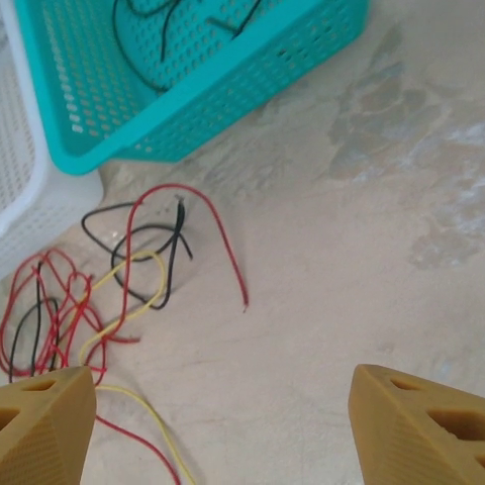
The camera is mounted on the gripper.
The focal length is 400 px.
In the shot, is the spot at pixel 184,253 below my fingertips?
no
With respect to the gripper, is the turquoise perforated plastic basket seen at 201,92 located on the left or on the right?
left
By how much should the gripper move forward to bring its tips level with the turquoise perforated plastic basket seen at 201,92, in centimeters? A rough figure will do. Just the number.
17
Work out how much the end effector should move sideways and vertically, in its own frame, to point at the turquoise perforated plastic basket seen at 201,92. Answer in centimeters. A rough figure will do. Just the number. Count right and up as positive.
(-1, 5)
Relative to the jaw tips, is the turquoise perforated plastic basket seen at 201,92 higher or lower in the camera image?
higher
